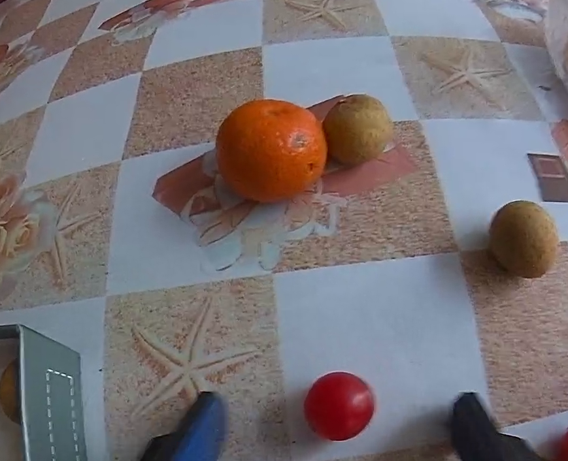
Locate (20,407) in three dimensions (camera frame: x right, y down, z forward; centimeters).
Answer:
(-7.8, 4.6, 9.0)

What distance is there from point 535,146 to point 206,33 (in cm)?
18.3

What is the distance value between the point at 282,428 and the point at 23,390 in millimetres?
81

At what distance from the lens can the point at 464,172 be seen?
14.9 cm

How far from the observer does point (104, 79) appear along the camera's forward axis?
207 millimetres

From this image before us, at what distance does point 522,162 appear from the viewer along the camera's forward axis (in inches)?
5.86

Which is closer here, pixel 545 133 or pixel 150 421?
pixel 150 421

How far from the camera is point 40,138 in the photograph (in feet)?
0.635

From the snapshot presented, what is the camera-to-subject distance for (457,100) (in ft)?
0.552

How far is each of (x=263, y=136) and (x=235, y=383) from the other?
80 mm

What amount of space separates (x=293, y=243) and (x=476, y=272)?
6.6cm

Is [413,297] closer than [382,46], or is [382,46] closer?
[413,297]

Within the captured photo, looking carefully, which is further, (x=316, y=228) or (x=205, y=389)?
(x=316, y=228)

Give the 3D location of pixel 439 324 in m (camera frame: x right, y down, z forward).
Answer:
(0.051, 0.030, 0.122)

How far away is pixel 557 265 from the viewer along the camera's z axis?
0.414 ft

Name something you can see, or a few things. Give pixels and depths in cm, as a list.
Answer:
- tabletop [399, 317]: 12.6 cm
- red cherry tomato [338, 407]: 10.0 cm

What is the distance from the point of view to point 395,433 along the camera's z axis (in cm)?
10.8

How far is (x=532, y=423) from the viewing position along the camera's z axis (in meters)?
0.102
